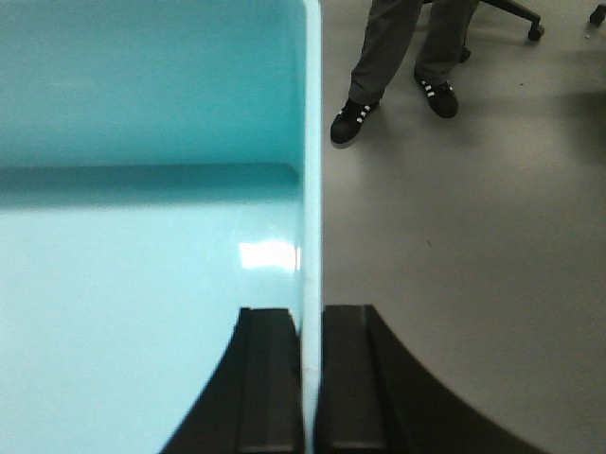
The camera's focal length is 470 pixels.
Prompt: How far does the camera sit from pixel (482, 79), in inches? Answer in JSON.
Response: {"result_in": 69.0}

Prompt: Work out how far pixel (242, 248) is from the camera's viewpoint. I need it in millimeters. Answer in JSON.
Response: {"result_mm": 241}

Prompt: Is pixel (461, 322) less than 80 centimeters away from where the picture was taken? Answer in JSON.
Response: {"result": false}

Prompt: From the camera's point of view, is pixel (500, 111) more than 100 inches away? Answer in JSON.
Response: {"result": false}

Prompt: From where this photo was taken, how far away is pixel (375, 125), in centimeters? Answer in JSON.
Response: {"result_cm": 165.9}

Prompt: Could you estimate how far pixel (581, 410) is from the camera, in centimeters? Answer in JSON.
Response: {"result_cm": 113.8}

